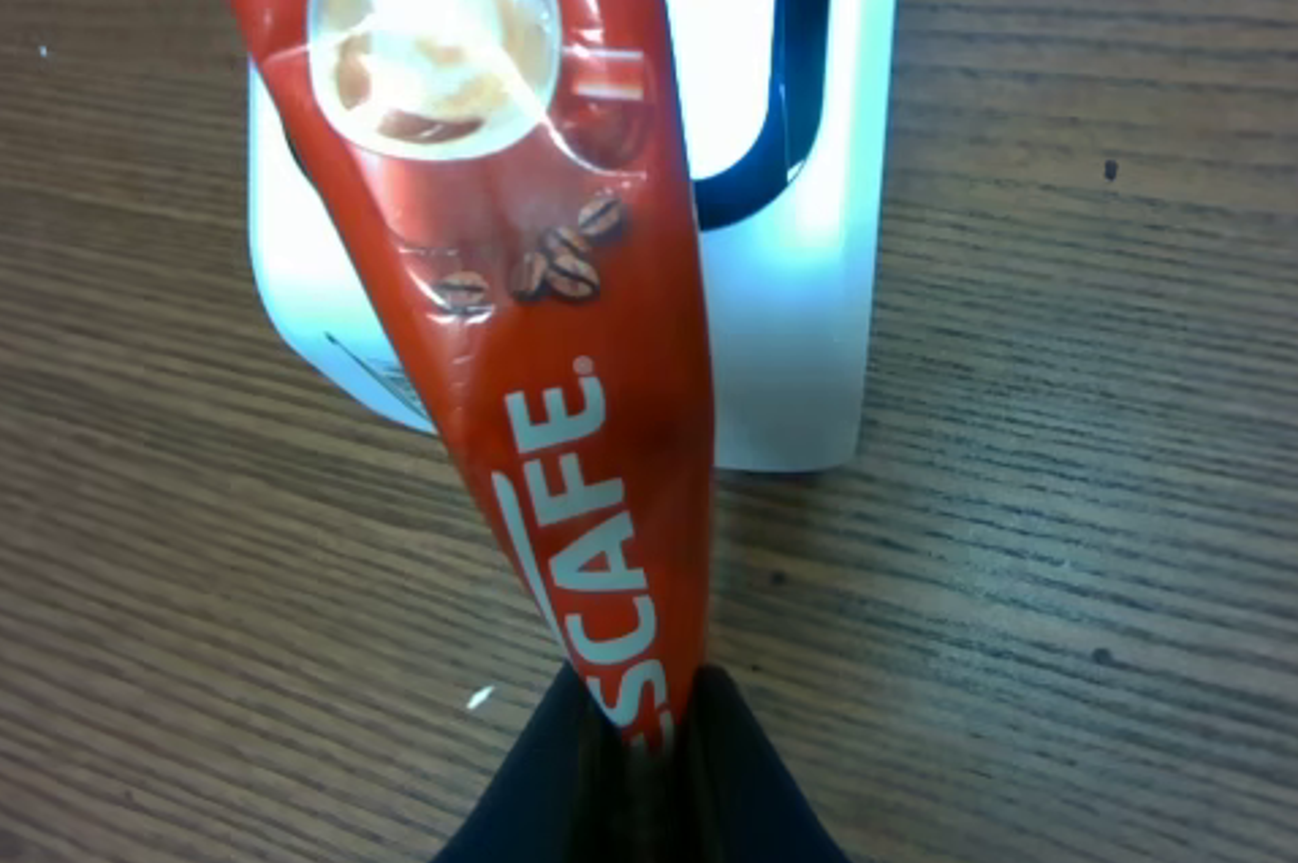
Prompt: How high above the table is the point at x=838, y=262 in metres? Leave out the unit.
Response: 0.060

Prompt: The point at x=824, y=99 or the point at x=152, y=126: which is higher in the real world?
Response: point at x=824, y=99

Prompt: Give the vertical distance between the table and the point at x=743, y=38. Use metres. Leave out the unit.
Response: 0.070

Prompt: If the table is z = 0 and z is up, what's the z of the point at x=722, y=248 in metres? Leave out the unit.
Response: 0.063

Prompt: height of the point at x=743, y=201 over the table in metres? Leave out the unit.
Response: 0.065

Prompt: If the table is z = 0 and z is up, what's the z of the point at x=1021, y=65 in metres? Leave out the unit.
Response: 0.000

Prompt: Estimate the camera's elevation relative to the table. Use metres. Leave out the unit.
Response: 0.163

